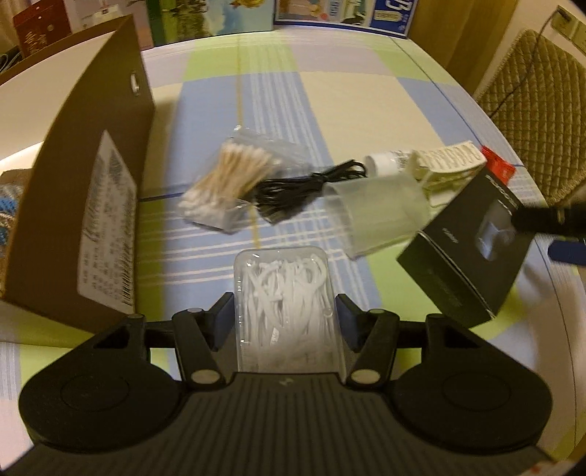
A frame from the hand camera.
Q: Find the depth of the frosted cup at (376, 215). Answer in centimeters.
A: The camera is 18.6cm from the frosted cup at (376, 215).
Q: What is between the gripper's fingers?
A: A white, ribbed, rounded object
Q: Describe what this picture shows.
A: A black two-fingered gripper is at a white, ribbed, rounded object on a striped surface, with a box on the left and a cluster of small items including plastic packaging, a translucent container and a dark box behind it.
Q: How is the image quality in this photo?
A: The photo is fairly clear and evenly lit, but it has a speckled, grainy look in places.
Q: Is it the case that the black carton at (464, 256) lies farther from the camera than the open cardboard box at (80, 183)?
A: yes
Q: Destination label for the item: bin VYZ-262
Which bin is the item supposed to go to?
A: The item should go to bin VYZ-262.
